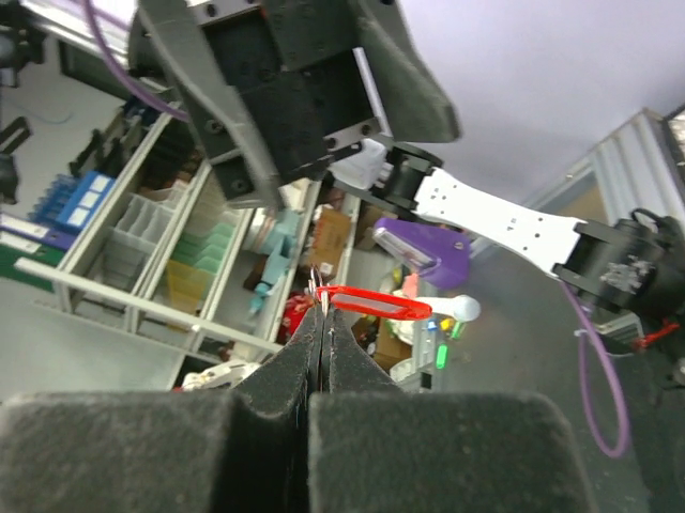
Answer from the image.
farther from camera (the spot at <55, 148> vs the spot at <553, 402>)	The spot at <55, 148>
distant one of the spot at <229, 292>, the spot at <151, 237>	The spot at <229, 292>
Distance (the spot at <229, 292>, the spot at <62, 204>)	94 cm
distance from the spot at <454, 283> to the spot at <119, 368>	202 cm
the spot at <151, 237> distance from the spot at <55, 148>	93 cm
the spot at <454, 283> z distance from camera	88 cm
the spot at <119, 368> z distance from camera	221 cm
